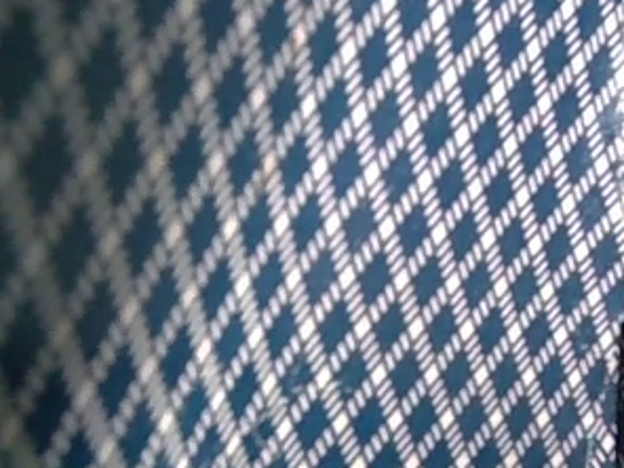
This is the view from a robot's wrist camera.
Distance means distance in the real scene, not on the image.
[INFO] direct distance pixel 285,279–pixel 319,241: 0.3 cm
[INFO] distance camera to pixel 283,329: 5.2 cm
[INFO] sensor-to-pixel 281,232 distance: 5.1 cm
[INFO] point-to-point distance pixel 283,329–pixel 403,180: 1.2 cm
